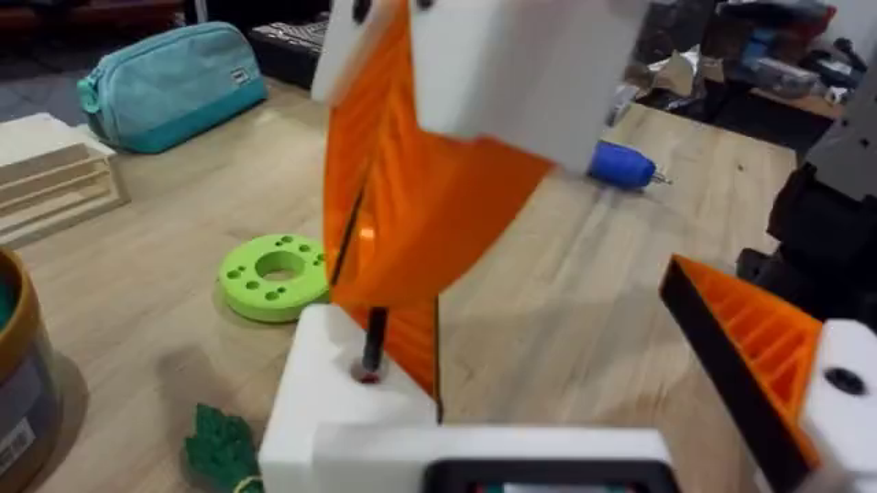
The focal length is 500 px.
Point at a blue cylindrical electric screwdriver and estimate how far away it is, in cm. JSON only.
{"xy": [622, 169], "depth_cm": 59.0}
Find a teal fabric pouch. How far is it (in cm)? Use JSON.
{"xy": [166, 88], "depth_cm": 53.6}
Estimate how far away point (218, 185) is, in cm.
50.3
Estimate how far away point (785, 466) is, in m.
0.088
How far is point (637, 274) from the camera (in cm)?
48.1
